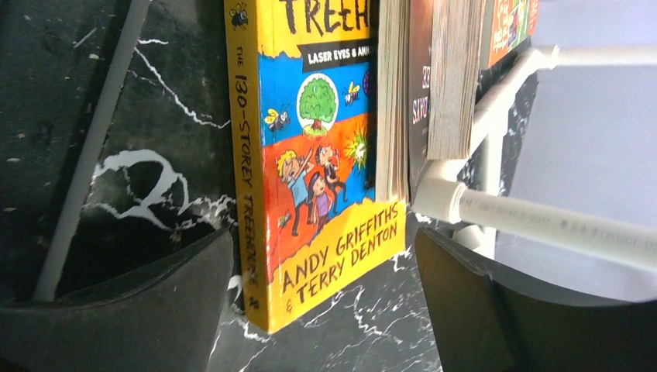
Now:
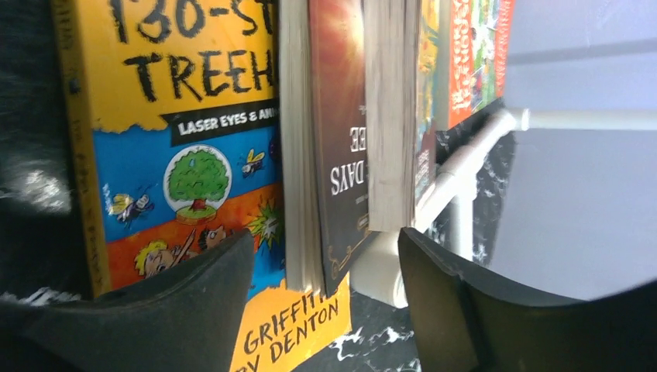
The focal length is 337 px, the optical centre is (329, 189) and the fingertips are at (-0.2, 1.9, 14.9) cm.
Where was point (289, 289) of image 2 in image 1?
[377, 200]
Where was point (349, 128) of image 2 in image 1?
[422, 66]
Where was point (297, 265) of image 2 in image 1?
[386, 180]
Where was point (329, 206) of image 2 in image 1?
[411, 132]
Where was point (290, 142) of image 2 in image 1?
[384, 77]
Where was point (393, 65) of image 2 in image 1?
[460, 8]
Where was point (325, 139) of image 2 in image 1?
[411, 75]
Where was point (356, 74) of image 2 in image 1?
[428, 17]
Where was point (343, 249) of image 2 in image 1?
[416, 170]
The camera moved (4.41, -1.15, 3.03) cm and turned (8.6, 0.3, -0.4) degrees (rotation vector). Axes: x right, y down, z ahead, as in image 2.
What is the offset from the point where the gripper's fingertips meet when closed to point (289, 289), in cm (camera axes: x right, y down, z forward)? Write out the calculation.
In image 1: (377, 200)
Lens distortion: small
Corrected for the turn = (377, 200) rotated by (-8.6, -0.3, 0.4) degrees = (376, 252)
Parallax in x = 376 − 289 = 87 px
Pixels from centre = 376 − 329 = 47 px
Depth = (focal length × move right − pixels from centre × move ahead) ÷ parallax = (337 × 4.41 − 47 × 3.03) ÷ 87 = (1486.17 − 142.41) ÷ 87 = 1343.76 ÷ 87 = 15.4 cm
Right of the camera = (x − centre x) × depth ÷ focal length = (289 − 329) × 15.4 ÷ 337 = -1.8 cm
Down from the camera = (y − centre y) × depth ÷ focal length = (289 − 189) × 15.4 ÷ 337 = 4.6 cm
From the fingertips = (right, down, depth) − fingertips = (-1.8, 4.6, 15.4) − (-0.2, 1.9, 14.9) = (-1.6, 2.7, 0.5) cm
Would closing now pinch that exact spot? no
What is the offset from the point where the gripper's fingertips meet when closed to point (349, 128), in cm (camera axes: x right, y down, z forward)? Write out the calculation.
In image 1: (422, 66)
Lens distortion: small
Corrected for the turn = (422, 66) rotated by (-8.6, -0.3, 0.4) degrees = (417, 121)
Parallax in x = 417 − 349 = 68 px
Pixels from centre = 417 − 329 = 88 px
Depth = (focal length × move right − pixels from centre × move ahead) ÷ parallax = (337 × 4.41 − 88 × 3.03) ÷ 68 = (1486.17 − 266.64) ÷ 68 = 1219.53 ÷ 68 = 17.9 cm
Right of the camera = (x − centre x) × depth ÷ focal length = (349 − 329) × 17.9 ÷ 337 = 1.1 cm
Down from the camera = (y − centre y) × depth ÷ focal length = (128 − 189) × 17.9 ÷ 337 = -3.2 cm
From the fingertips = (right, down, depth) − fingertips = (1.1, -3.2, 17.9) − (-0.2, 1.9, 14.9) = (1.3, -5.1, 3.0) cm
Would closing now pinch that exact spot? no
